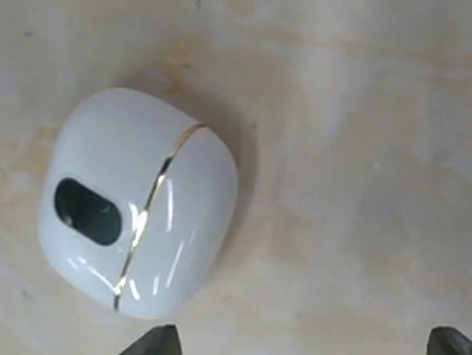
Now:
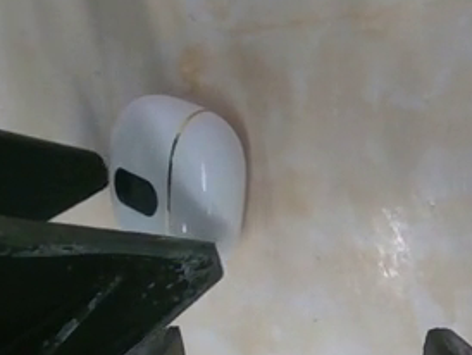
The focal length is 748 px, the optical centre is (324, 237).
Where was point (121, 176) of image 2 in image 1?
[72, 188]
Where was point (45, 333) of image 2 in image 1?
out of view
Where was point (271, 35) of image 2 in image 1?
[307, 51]
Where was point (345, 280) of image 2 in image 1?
[328, 342]
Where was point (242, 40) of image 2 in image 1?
[263, 46]
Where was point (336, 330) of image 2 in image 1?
out of view
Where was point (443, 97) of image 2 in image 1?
out of view
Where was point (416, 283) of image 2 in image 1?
out of view
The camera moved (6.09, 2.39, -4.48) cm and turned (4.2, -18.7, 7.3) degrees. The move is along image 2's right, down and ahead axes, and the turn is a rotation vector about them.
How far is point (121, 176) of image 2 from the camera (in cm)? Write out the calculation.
In image 1: (72, 188)
Lens distortion: small
Without the rotation = (72, 188) rotated by (-4.2, 18.7, -7.3) degrees = (324, 260)
Disparity in x = 324 - 121 = 203 px
Pixels from centre = 324 - 324 = 0 px
Depth = (focal length · move right - pixels from centre · move ahead) / disparity = (748 · 6.09 - 0 · (-4.48)) / 203 = (4555.32 - 0) / 203 = 4555.32 / 203 = 22.4 cm
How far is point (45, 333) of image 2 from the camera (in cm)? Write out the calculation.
In image 1: out of view, so can't triangulate
Depth by eye ≈ 17.8 cm
